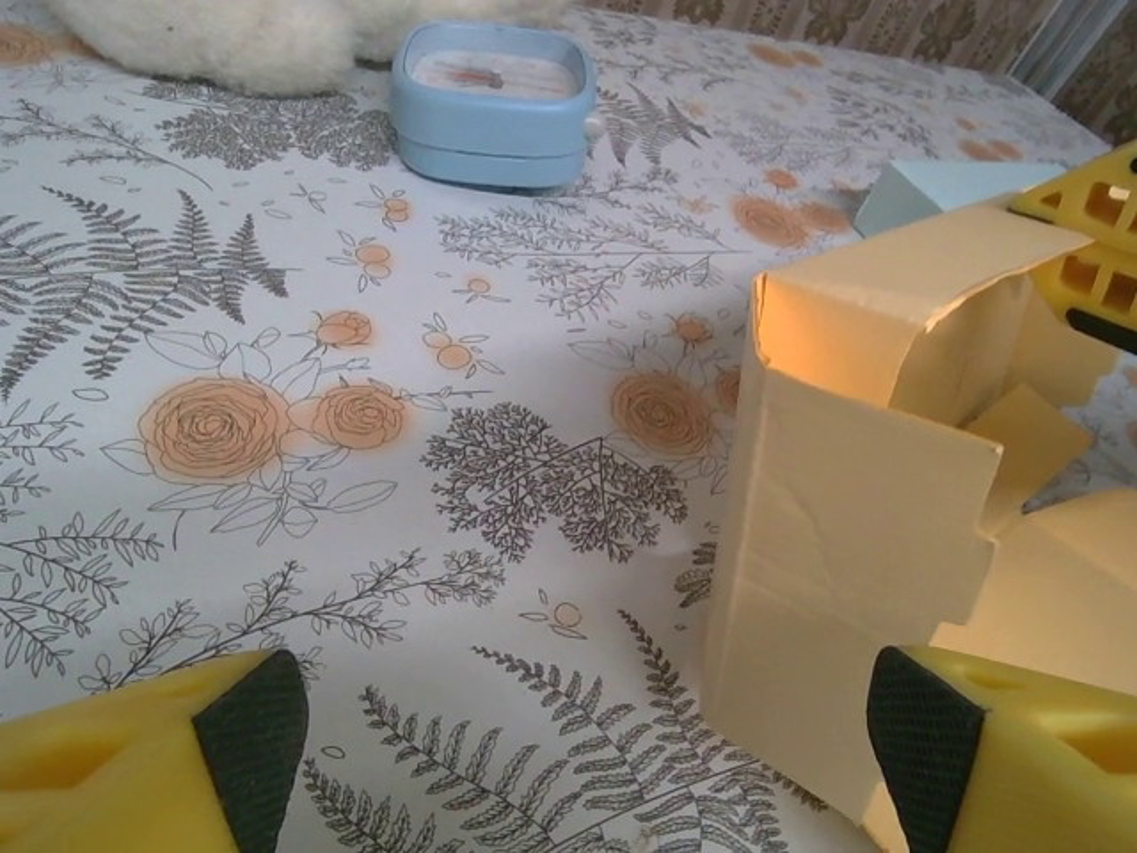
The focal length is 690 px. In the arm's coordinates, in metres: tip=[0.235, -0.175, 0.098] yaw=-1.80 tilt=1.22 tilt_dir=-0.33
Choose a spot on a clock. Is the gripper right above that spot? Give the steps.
Clock: at (491, 98)
Where the gripper would land: (484, 834)
Gap right in the image ≈ -0.028 m
Gap up in the image ≈ 0.254 m
Image right, in the arm's axes = (cos(yaw), sin(yaw)) = (cos(-1.80), sin(-1.80)) = (-0.227, -0.974)
Image up, in the arm's axes = (-sin(yaw), cos(yaw)) = (0.974, -0.227)
Move = gap right * image right + gap up * image up = -0.028 * (-0.227, -0.974) + 0.254 * (0.974, -0.227) = (0.254, -0.030) m
Goal = tip + move = (0.235, -0.175) + (0.254, -0.030) = (0.489, -0.205) m
Distance to move = sqrt(0.254^2 + (-0.030)^2) = 0.256 m
Lined up (within 0.02 m)? 0.256 >= 0.02, so no
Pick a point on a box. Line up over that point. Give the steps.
Box: at (914, 191)
Where the gripper would land: (484, 834)
Gap right in the image ≈ 0.189 m
Gap up in the image ≈ 0.291 m
Image right, in the arm's axes = (cos(yaw), sin(yaw)) = (cos(-1.80), sin(-1.80)) = (-0.227, -0.974)
Image up, in the arm's axes = (-sin(yaw), cos(yaw)) = (0.974, -0.227)
Move = gap right * image right + gap up * image up = 0.189 * (-0.227, -0.974) + 0.291 * (0.974, -0.227) = (0.241, -0.250) m
Goal = tip + move = (0.235, -0.175) + (0.241, -0.250) = (0.476, -0.425) m
Distance to move = sqrt(0.241^2 + (-0.250)^2) = 0.347 m
Lined up already (within 0.02 m)? 0.347 >= 0.02, so no
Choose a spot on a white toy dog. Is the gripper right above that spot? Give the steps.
White toy dog: at (251, 45)
Where the gripper would land: (484, 834)
Gap right in the image ≈ -0.133 m
Gap up in the image ≈ 0.285 m
Image right, in the arm's axes = (cos(yaw), sin(yaw)) = (cos(-1.80), sin(-1.80)) = (-0.227, -0.974)
Image up, in the arm's axes = (-sin(yaw), cos(yaw)) = (0.974, -0.227)
Move = gap right * image right + gap up * image up = -0.133 * (-0.227, -0.974) + 0.285 * (0.974, -0.227) = (0.308, 0.065) m
Goal = tip + move = (0.235, -0.175) + (0.308, 0.065) = (0.543, -0.110) m
Distance to move = sqrt(0.308^2 + 0.065^2) = 0.315 m
Lined up (within 0.02 m)? 0.315 >= 0.02, so no
